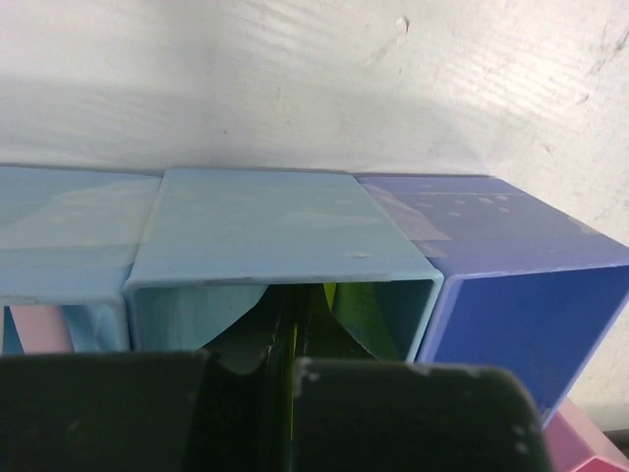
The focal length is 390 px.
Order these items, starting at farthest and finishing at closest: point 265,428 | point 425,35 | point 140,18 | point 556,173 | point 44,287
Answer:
point 556,173
point 425,35
point 140,18
point 44,287
point 265,428

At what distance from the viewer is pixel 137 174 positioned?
0.14 meters

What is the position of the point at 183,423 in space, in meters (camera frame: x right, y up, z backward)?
(-0.011, -0.016, -0.034)

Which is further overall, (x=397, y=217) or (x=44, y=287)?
(x=397, y=217)

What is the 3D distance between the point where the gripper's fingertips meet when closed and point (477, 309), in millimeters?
88

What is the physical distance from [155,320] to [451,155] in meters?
0.13

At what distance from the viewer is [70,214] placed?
0.357 feet

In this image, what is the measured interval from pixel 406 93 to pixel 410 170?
0.104 ft

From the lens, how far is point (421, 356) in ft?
0.40

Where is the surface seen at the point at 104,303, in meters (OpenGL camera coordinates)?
(-0.045, -0.014, -0.084)

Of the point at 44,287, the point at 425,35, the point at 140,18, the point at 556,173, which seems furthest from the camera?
the point at 556,173

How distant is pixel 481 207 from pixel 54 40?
150 millimetres

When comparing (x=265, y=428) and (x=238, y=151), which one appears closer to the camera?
(x=265, y=428)

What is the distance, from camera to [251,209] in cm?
12.0

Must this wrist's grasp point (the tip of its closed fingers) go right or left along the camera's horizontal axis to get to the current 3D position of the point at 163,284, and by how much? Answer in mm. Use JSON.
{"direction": "left", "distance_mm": 29}

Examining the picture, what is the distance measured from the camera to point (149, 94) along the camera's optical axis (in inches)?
4.97

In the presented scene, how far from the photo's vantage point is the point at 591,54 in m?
0.15

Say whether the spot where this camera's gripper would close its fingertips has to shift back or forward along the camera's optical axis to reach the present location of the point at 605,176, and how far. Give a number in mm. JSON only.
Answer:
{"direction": "forward", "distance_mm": 42}

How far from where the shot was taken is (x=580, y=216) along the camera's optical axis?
0.660ft

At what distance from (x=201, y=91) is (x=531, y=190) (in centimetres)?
15.5

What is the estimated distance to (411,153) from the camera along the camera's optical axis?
6.29 inches

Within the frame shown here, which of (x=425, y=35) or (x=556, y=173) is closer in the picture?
(x=425, y=35)

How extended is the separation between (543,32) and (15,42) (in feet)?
0.59

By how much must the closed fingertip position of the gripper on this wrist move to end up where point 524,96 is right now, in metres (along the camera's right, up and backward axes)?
(0.093, 0.076, -0.009)

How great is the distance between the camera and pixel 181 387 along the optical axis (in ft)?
0.11

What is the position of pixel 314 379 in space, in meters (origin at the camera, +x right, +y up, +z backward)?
(0.000, -0.012, -0.033)
